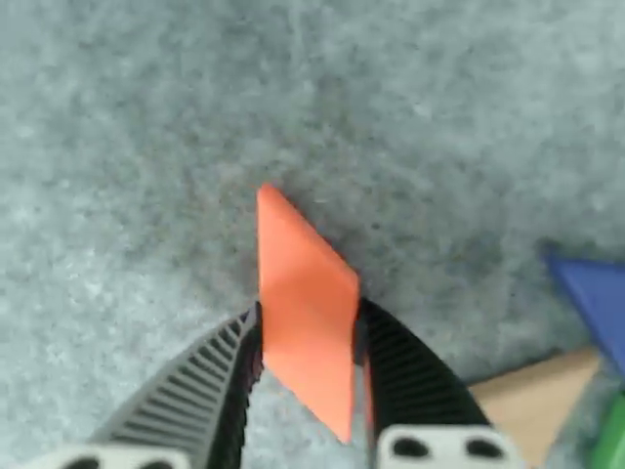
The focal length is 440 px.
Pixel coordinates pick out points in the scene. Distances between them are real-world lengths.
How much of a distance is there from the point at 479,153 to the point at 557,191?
23mm

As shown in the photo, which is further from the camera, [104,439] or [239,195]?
[239,195]

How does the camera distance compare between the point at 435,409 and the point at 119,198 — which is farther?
the point at 119,198

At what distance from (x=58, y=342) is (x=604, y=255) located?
158 mm

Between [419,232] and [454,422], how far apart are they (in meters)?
0.048

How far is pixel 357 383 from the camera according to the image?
12.8cm

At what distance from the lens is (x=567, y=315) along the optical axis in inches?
4.80

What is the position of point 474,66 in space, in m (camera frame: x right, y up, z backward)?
(0.039, 0.038, -0.103)

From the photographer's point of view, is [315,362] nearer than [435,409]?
No

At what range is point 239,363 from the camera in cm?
9.7

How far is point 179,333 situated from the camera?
13.1 cm

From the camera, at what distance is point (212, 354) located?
0.317ft

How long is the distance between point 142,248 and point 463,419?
0.295 feet

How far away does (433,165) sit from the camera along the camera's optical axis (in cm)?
10.8

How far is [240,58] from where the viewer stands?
0.345 ft

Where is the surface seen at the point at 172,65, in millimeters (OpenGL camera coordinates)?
(-31, 39, -106)

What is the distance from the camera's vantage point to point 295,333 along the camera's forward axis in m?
0.117

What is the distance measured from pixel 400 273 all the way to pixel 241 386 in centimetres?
5.0

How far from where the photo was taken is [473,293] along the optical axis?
11.8 cm

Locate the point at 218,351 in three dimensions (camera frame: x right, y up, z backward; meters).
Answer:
(-0.019, -0.027, -0.099)

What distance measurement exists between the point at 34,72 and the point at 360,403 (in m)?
0.123
